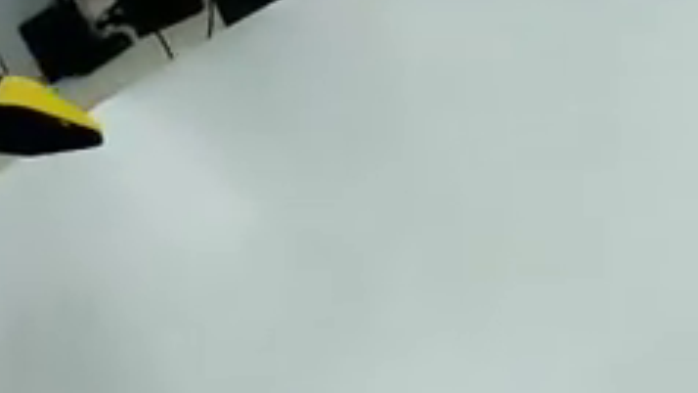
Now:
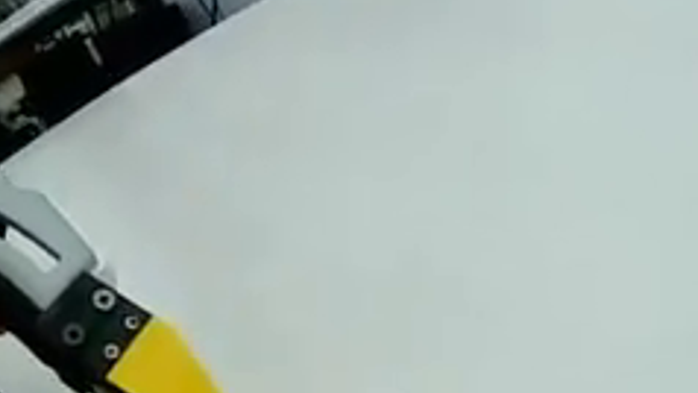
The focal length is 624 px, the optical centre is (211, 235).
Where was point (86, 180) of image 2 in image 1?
[259, 112]
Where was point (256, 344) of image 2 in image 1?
[530, 340]
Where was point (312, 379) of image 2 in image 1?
[600, 389]
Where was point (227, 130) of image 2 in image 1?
[425, 75]
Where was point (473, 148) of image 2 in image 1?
out of view
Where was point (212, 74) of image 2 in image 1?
[384, 8]
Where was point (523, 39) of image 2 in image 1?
out of view
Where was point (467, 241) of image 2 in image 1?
out of view
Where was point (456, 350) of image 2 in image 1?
out of view
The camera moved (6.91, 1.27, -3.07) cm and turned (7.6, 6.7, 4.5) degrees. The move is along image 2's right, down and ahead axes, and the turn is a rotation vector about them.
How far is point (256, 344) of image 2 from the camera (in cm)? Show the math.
In image 1: (530, 340)
Lens distortion: too large to triangulate
Depth by eye ~ 21.7 cm
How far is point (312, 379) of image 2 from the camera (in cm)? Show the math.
In image 1: (600, 389)
Lens distortion: too large to triangulate
Depth by eye ~ 19.2 cm
